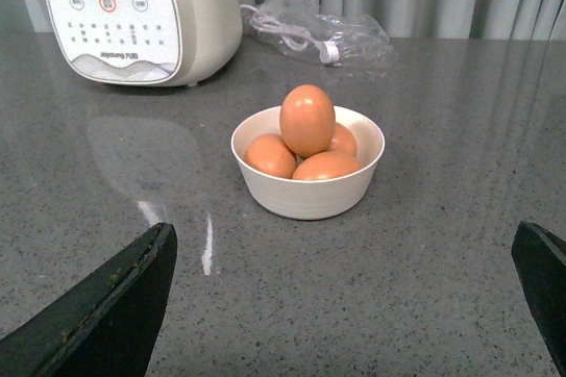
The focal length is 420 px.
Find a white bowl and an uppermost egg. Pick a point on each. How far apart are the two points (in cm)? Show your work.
White bowl: at (296, 199), depth: about 29.3 cm
Uppermost egg: at (308, 109), depth: about 30.7 cm
Gap across the image: about 6.5 cm
Depth gap = 30.7 - 29.3 = 1.4 cm
Distance = sqrt(gap across the image^2 + depth gap^2) = sqrt(6.5^2 + 1.4^2) = 6.6 cm
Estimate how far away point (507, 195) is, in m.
0.341
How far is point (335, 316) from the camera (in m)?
0.244
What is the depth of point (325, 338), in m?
0.231
